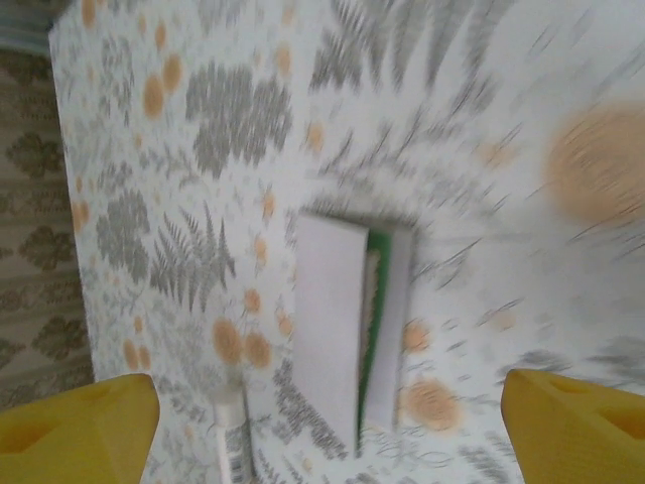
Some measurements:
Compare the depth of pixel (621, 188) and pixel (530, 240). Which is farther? Pixel (530, 240).
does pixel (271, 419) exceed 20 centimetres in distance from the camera Yes.
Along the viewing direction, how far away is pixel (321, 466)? 27.6 centimetres.
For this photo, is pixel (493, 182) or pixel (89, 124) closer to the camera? Pixel (493, 182).
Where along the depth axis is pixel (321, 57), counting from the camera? 23.5 centimetres.
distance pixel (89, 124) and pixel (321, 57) 38.4 centimetres.
